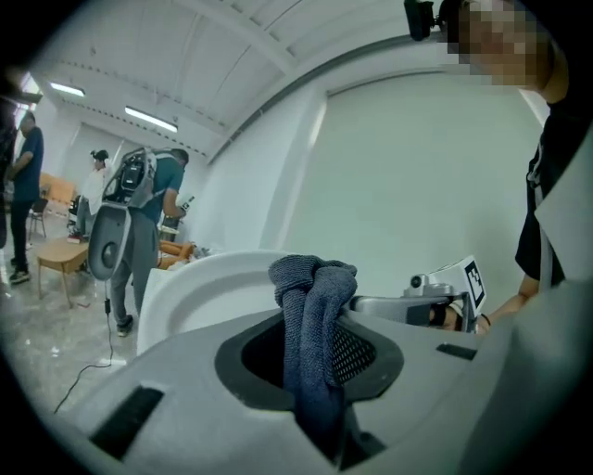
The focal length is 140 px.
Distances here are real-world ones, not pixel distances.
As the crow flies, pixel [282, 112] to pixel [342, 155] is 963 mm.
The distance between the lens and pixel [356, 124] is 768 mm.
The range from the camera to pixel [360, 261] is 591 mm.
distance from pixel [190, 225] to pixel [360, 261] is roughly 4444 mm
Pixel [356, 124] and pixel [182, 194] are 4542 mm apart.
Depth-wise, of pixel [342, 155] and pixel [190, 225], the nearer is pixel [342, 155].
